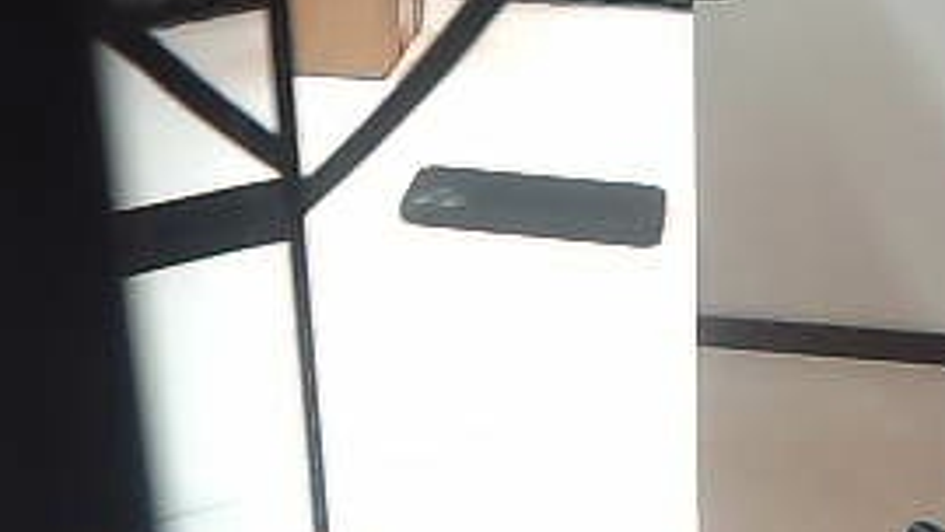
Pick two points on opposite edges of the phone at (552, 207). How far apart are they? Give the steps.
Actual span ≈ 16.2 cm
Endpoints: (408, 194), (663, 217)
Span in the image = sqrt((663 - 408)^2 + (217 - 194)^2) = 256 px
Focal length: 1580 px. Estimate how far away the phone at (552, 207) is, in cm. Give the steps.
Depth = focal length * actual span / span in the image = 1580 * 16.2 / 256 = 100.0 cm
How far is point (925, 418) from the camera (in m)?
2.218
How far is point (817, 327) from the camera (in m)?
2.306
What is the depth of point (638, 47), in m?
1.328
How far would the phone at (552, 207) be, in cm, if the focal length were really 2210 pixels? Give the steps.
Depth = focal length * actual span / span in the image = 2210 * 16.2 / 256 = 139.9 cm
